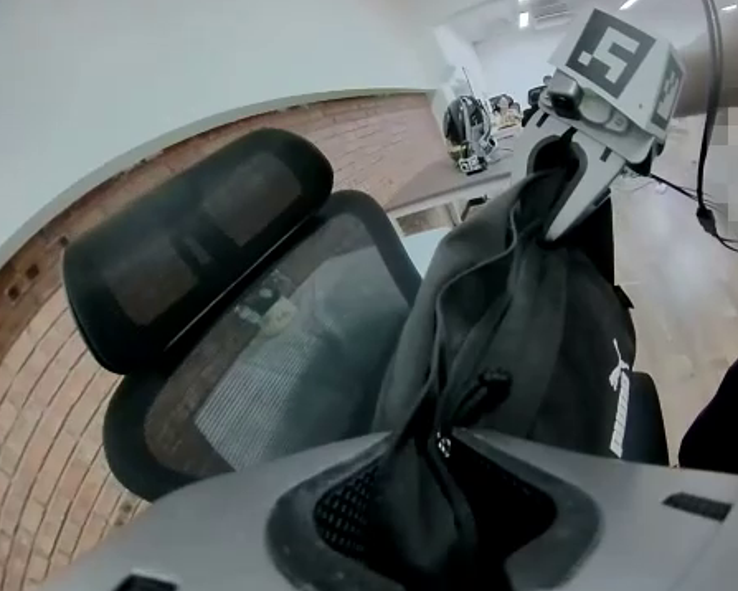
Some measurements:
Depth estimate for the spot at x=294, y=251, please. 352 mm
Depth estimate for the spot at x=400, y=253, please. 471 mm
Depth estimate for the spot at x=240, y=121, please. 842 mm
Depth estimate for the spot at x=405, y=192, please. 1486 mm
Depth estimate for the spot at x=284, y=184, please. 330 mm
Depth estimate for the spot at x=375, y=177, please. 1458 mm
